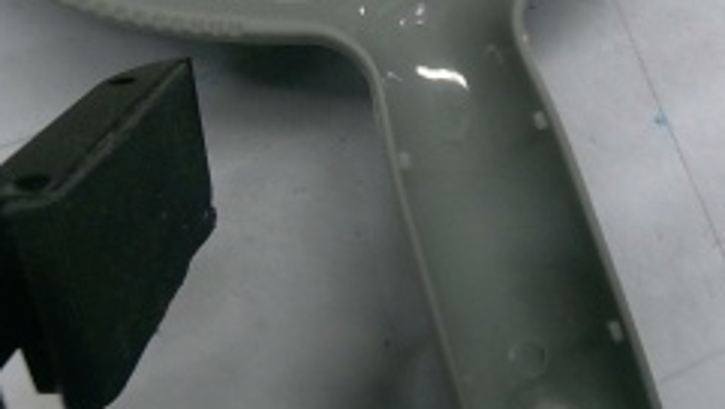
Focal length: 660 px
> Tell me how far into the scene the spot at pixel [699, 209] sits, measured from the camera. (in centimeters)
13.0 centimeters
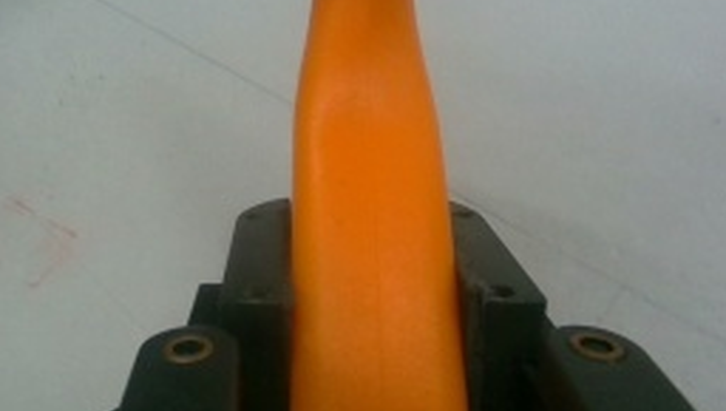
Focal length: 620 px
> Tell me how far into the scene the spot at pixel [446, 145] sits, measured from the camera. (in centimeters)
19.8 centimeters
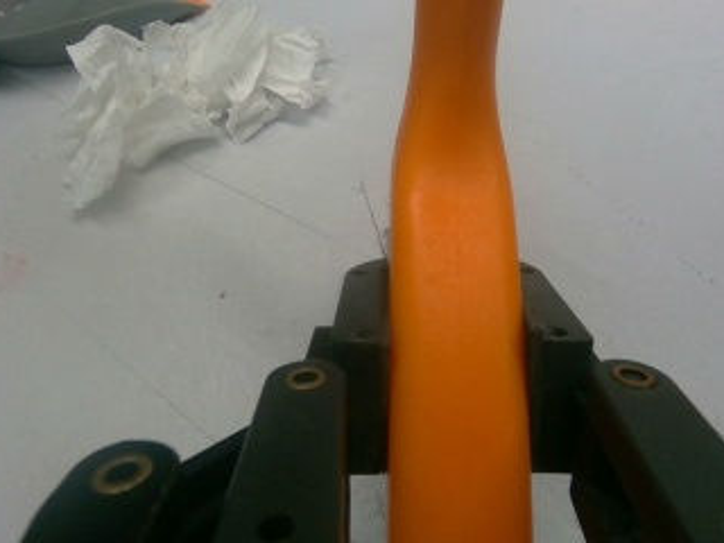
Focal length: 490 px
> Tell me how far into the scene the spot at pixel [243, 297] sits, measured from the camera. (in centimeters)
21.1 centimeters
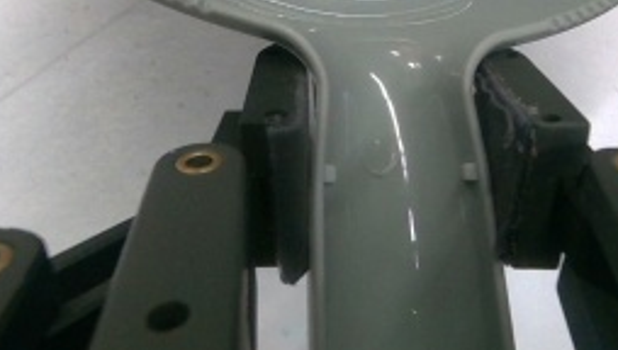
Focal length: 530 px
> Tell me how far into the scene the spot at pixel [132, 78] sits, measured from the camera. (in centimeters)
18.0 centimeters
